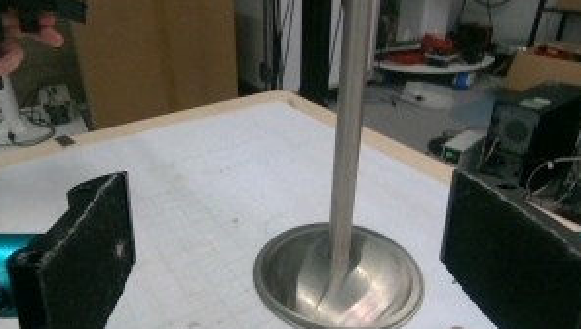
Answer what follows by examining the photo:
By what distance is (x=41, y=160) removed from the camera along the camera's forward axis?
0.583 m

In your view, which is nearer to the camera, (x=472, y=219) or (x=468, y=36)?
(x=472, y=219)

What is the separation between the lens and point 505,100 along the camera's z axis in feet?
5.415

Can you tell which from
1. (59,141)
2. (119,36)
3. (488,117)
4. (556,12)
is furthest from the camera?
(556,12)

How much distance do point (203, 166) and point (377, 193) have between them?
228mm

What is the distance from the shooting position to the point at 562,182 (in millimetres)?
1646

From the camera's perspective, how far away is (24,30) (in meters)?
0.409

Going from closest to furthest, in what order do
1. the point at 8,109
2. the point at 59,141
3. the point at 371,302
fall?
the point at 371,302 → the point at 59,141 → the point at 8,109

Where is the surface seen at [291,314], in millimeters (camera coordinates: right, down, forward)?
(0, 119, 333)

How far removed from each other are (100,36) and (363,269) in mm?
1751

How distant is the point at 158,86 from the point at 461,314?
184.4 cm

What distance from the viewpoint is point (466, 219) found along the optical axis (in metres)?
0.091

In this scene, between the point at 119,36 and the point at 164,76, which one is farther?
the point at 164,76

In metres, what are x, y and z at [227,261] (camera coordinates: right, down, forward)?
(-0.061, 0.092, 0.395)

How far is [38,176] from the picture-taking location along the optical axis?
1.771 feet

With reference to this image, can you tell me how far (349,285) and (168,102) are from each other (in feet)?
5.963

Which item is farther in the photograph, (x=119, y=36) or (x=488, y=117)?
(x=488, y=117)

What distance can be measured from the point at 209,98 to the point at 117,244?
6.829 ft

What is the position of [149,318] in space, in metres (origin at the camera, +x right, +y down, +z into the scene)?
(-0.115, 0.125, 0.330)

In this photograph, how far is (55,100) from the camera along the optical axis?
2.118 metres

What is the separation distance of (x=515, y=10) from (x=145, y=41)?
8.868 ft

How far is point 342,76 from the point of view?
298mm

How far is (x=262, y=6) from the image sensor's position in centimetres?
223.5
